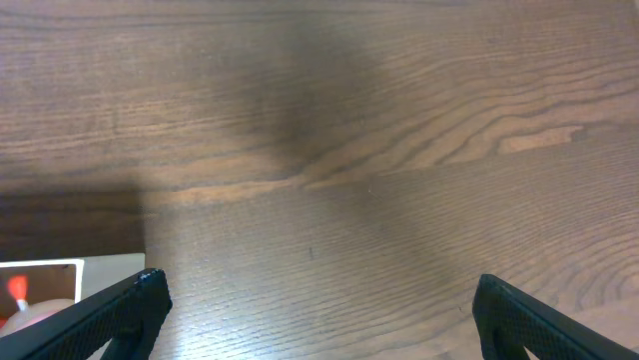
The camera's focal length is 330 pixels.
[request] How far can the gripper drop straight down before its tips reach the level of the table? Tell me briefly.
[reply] The drop is 218 mm.
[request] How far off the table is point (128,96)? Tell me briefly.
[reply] It's 0 mm up.
